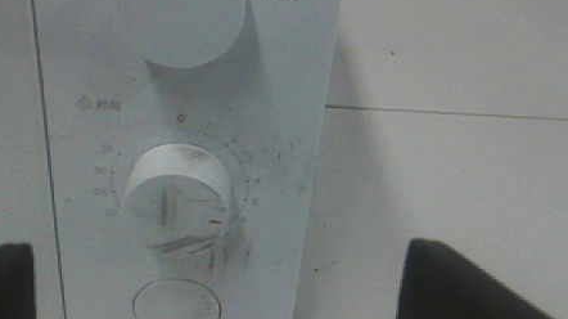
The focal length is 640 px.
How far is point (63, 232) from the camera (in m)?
0.24
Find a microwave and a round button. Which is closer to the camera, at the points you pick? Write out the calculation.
Microwave: at (71, 35), depth ≈ 19.9 cm
Round button: at (176, 309), depth ≈ 26.0 cm
Comparison: 19.9 < 26.0
Answer: microwave
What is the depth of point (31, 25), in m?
0.20
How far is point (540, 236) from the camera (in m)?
0.38
